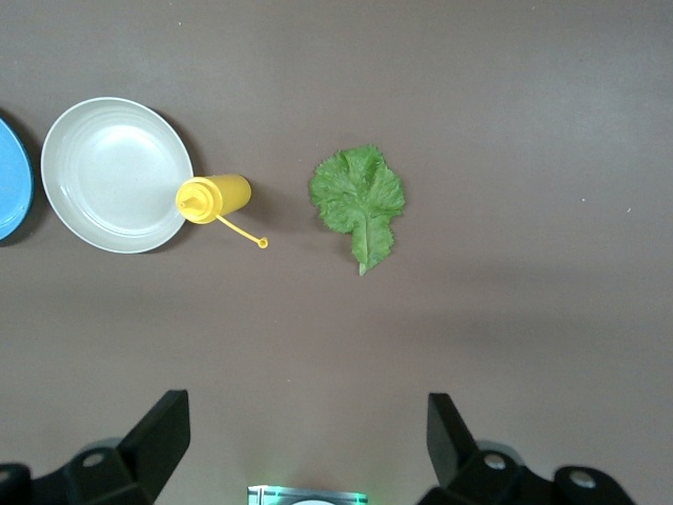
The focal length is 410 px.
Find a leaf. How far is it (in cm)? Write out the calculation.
Pixel: (355, 192)
Opposite edges: (331, 157), (391, 243)
Size in pixels = √((391 − 331)² + (243 − 157)²) = 105 px
Actual size ≈ 13.8 cm
Distance = focal length × actual size ÷ size in pixels = 410 × 13.8 ÷ 105 = 53.9 cm
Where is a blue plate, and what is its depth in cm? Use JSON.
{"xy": [15, 163], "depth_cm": 52.9}
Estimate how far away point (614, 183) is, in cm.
53.5
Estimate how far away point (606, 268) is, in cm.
56.3
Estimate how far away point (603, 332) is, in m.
0.58
